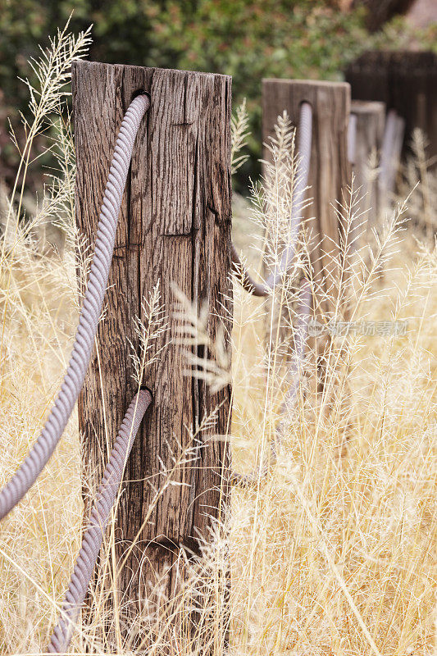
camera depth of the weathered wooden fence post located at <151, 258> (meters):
1.33
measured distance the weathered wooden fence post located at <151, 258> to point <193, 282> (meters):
0.07
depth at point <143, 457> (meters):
1.37
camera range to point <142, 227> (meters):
1.32
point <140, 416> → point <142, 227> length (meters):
0.24
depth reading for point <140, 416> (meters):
1.34
